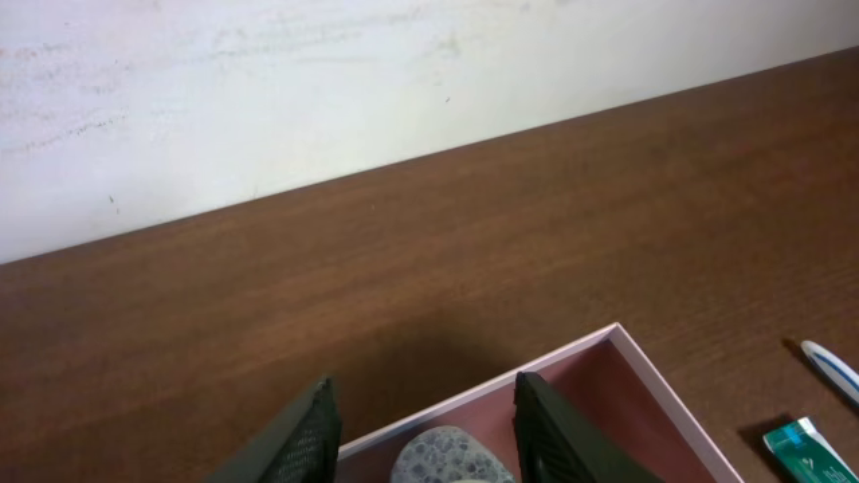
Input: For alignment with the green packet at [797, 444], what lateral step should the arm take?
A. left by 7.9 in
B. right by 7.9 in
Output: B
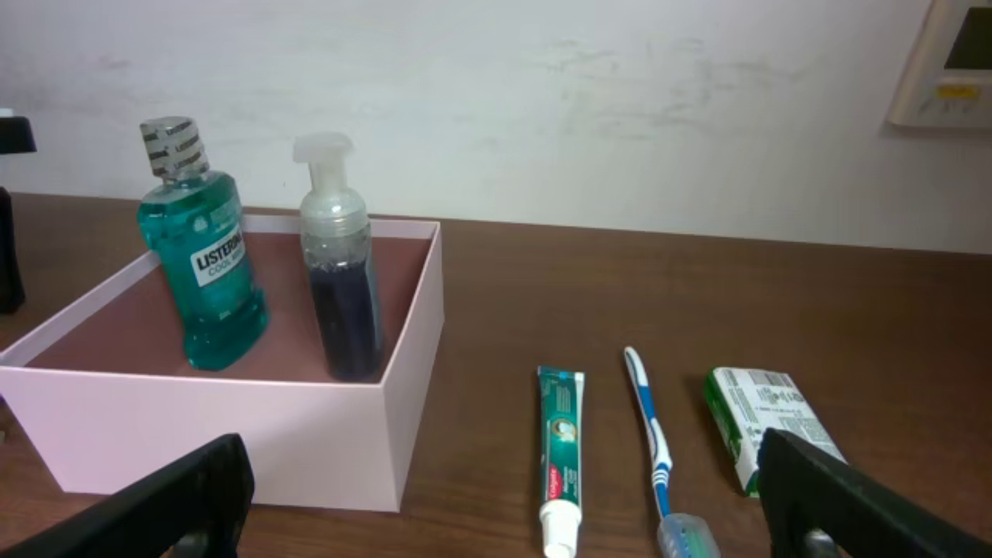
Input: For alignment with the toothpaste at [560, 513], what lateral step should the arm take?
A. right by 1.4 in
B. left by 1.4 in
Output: A
